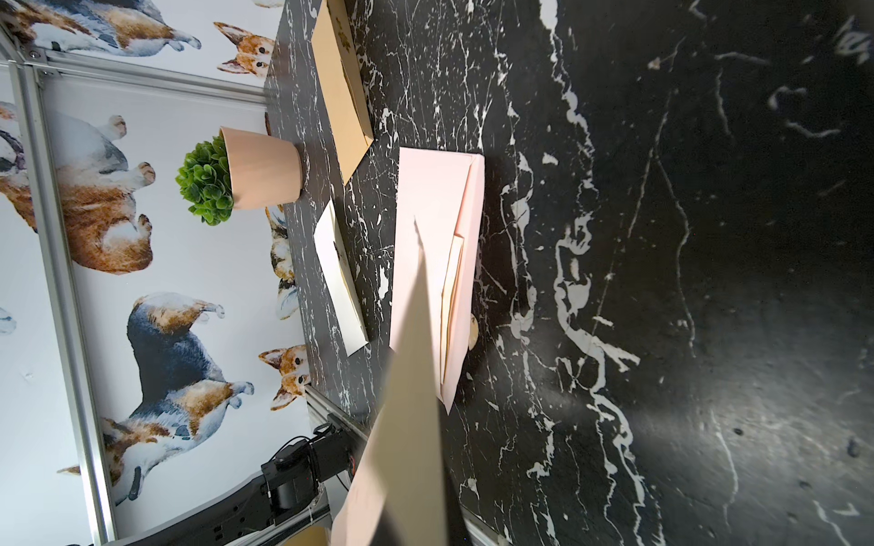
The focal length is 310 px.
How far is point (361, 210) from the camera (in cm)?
40.4
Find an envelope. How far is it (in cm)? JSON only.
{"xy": [350, 311], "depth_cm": 47.9}
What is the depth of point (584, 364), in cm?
18.6
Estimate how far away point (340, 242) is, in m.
0.461
